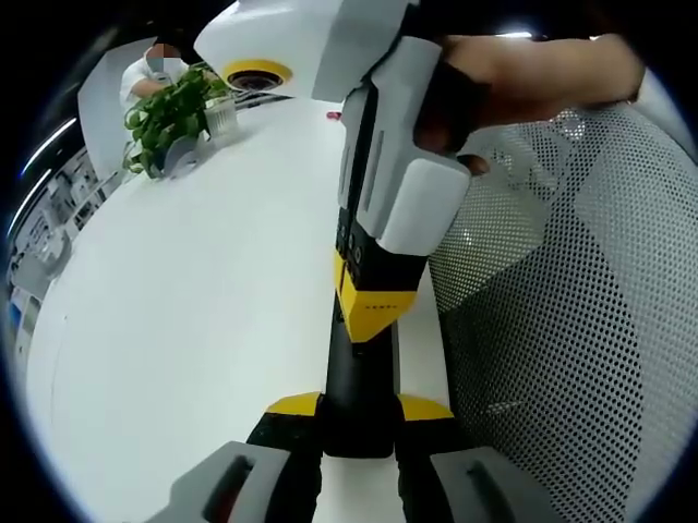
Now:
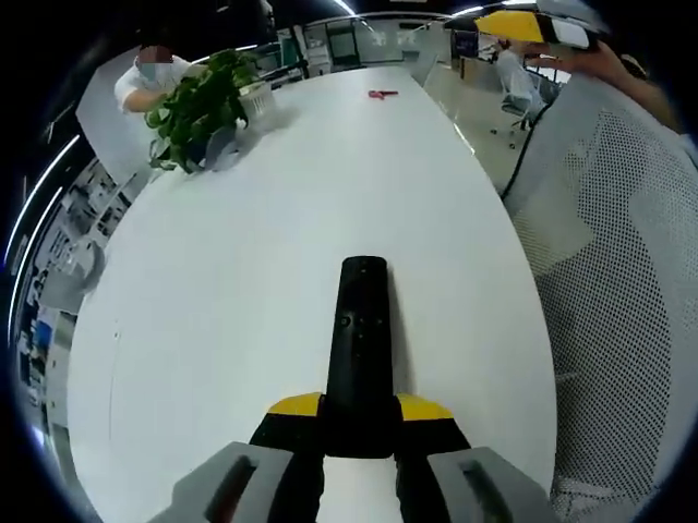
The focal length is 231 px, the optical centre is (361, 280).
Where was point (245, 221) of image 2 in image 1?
[176, 224]
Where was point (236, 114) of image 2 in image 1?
[201, 126]
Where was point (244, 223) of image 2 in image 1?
[175, 226]
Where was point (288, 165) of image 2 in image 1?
[226, 176]
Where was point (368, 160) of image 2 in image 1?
[292, 173]
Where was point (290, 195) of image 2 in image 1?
[216, 203]
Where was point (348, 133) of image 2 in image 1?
[288, 149]
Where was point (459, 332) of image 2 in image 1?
[321, 337]
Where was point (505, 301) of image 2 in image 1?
hidden
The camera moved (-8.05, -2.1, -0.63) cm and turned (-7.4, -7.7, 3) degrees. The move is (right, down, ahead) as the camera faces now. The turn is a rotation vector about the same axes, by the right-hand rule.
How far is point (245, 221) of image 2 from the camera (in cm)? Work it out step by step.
In image 1: (176, 224)
Lens distortion: too large to triangulate
Depth ≈ 27.1 cm
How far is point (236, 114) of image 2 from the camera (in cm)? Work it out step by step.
In image 1: (201, 126)
Lens distortion: too large to triangulate
Depth ≈ 38.3 cm
